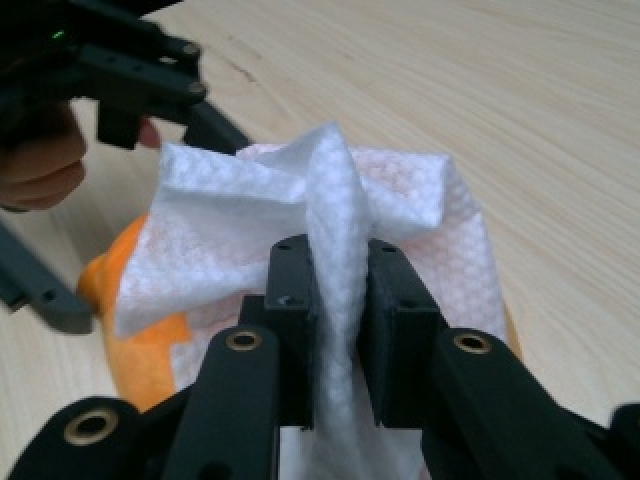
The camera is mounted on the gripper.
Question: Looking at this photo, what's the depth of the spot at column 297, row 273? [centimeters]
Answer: 8.4 cm

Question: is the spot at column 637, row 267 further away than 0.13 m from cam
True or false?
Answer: true

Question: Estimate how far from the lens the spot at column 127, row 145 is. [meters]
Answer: 0.191 m

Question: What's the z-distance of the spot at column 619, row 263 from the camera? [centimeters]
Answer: 23.1 cm

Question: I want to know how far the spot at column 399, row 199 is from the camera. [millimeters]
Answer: 108 mm

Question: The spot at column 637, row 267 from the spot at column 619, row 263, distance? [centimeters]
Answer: 0.8 cm

